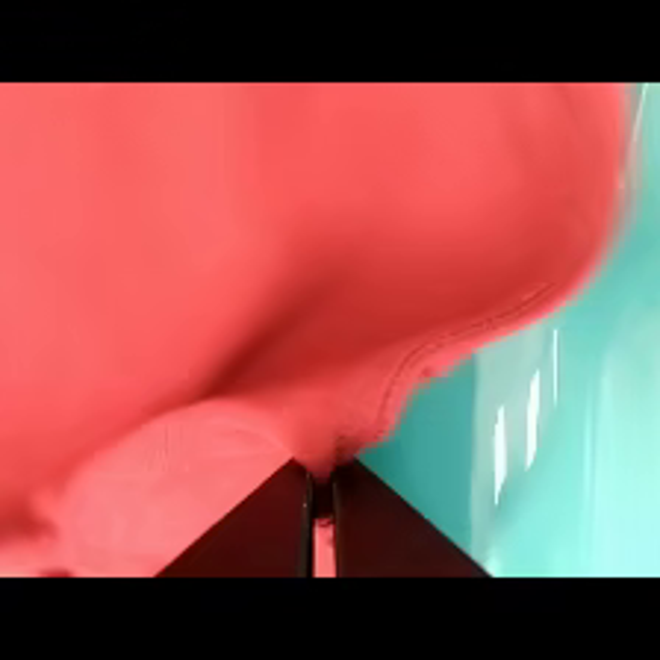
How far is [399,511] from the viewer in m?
0.129

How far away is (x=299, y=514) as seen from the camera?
0.128 m

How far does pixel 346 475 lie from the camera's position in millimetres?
148

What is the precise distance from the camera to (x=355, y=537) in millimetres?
120

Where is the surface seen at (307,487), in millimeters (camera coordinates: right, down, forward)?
(5, 25, 141)

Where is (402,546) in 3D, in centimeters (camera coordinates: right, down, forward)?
(2.0, 3.0, 11.4)

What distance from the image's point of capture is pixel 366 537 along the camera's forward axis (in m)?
0.119

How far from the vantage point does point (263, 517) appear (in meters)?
0.126

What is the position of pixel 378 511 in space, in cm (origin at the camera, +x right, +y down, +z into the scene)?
(1.8, 2.8, 12.9)

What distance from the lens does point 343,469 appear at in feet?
0.500

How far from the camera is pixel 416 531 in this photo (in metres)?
0.120

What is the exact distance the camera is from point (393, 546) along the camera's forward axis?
0.114 metres
